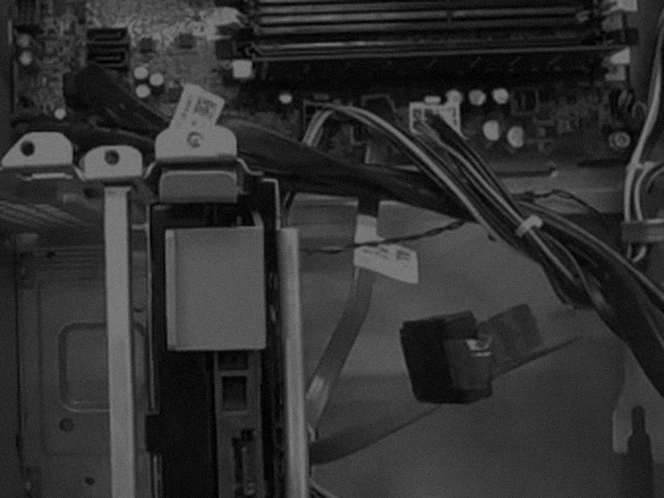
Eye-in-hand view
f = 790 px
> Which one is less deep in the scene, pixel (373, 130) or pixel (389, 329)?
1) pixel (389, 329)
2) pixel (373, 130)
2) pixel (373, 130)
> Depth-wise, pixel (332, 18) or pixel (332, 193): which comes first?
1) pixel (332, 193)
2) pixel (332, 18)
1) pixel (332, 193)
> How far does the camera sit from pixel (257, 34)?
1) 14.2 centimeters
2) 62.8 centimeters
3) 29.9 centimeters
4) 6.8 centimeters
3) 29.9 centimeters
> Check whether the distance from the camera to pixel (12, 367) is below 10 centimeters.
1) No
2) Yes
1) No
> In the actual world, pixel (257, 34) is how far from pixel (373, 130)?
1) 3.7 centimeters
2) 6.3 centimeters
2) 6.3 centimeters
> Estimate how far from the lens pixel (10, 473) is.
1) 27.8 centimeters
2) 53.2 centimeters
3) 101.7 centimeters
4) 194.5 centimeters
1) 27.8 centimeters
